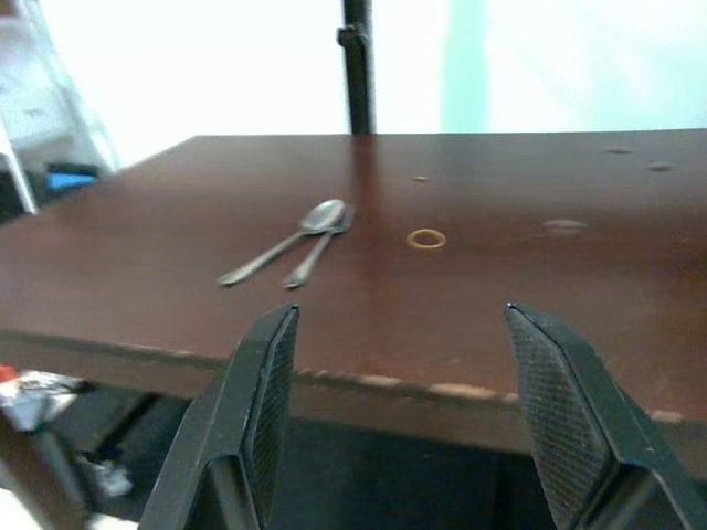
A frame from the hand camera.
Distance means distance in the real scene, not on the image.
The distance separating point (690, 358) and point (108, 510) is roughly 99cm.
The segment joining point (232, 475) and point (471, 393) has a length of 23cm.
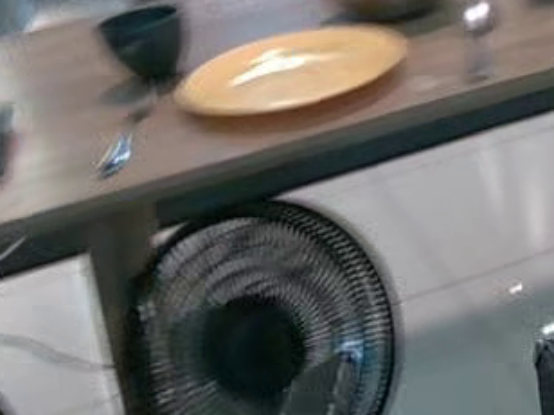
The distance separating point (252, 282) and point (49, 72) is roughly 38cm.
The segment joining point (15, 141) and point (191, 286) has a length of 22cm.
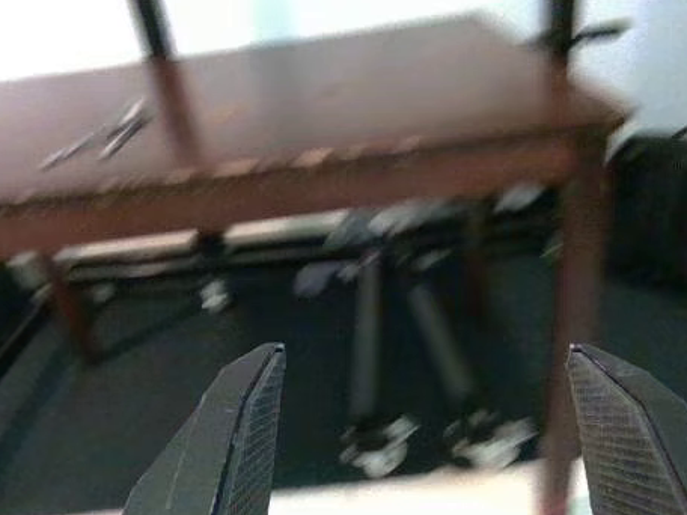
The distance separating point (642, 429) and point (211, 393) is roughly 6cm.
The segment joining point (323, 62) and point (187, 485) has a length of 89cm.
